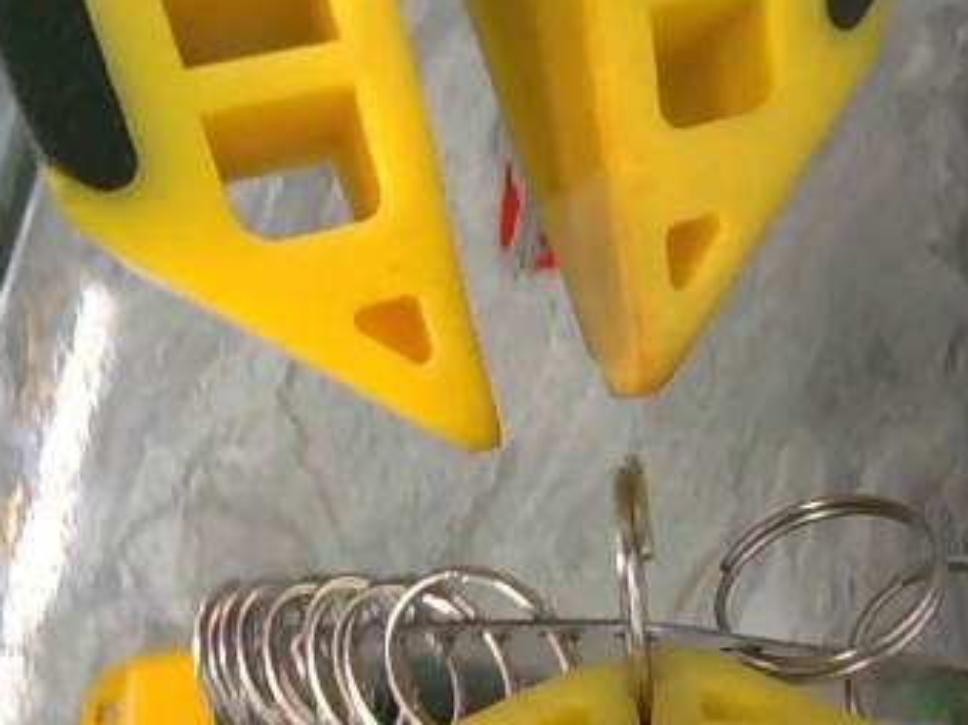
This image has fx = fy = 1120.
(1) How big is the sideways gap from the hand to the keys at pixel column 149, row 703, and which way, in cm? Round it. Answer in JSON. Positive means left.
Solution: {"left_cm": 10}
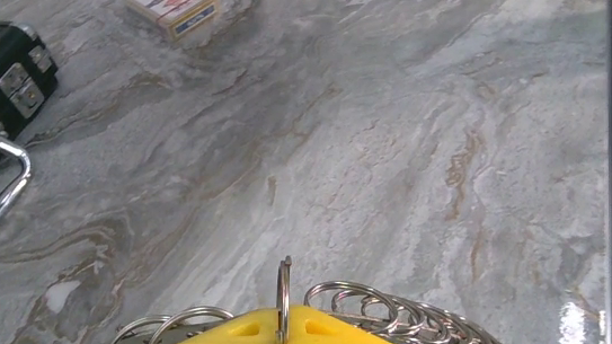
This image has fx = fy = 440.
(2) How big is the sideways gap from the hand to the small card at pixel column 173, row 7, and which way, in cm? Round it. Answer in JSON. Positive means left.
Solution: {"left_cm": 10}
